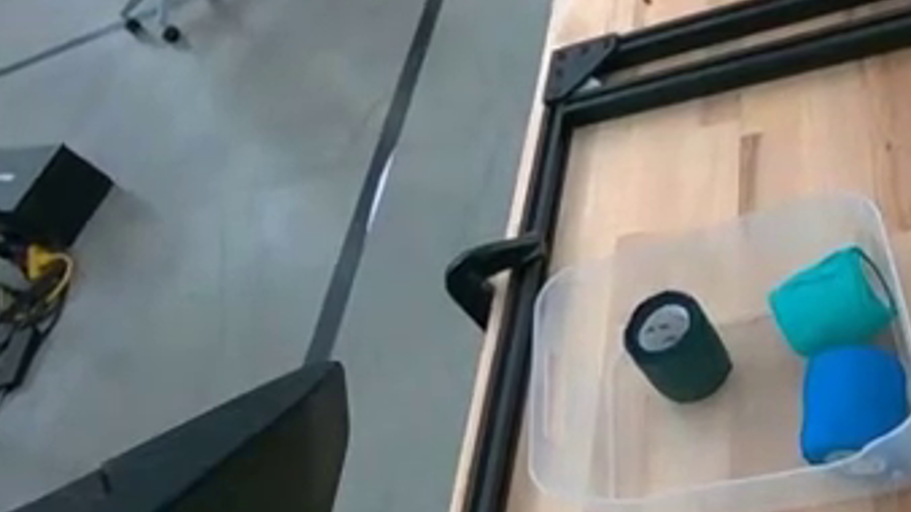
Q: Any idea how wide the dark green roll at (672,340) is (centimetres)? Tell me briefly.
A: 4.6 cm wide.
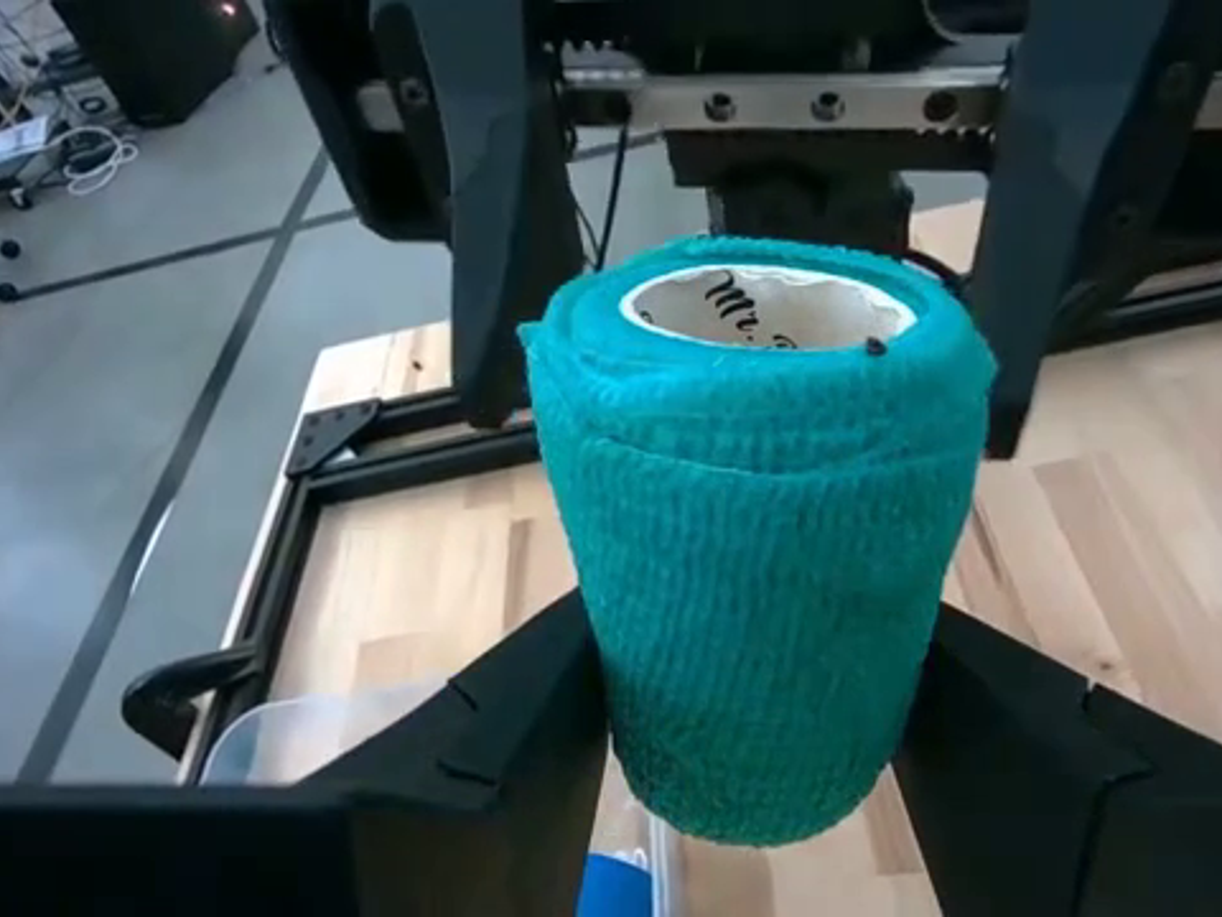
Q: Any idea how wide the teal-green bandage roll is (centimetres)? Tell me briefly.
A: 3.8 cm wide.
